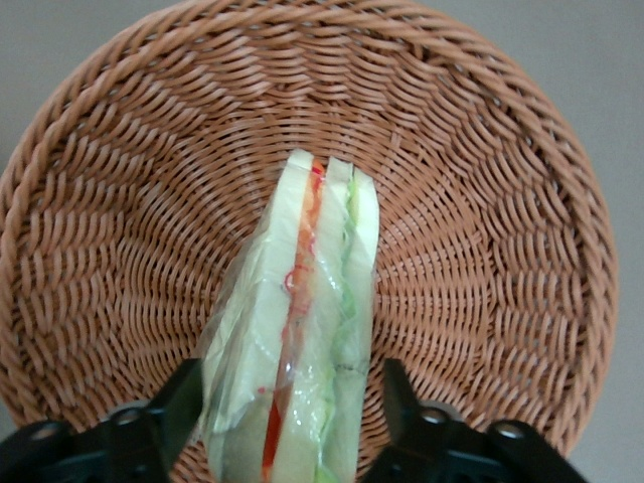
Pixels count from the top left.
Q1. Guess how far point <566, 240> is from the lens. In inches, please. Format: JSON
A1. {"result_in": 7.2}

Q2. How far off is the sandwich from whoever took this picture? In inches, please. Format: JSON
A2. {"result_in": 5.6}

